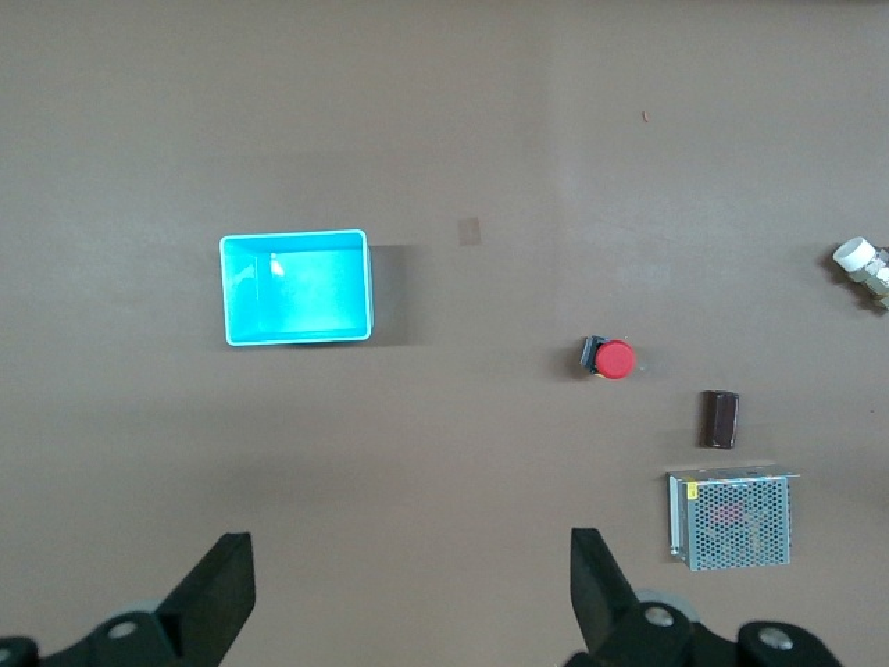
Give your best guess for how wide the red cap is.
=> 4 cm
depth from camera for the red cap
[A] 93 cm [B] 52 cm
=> B
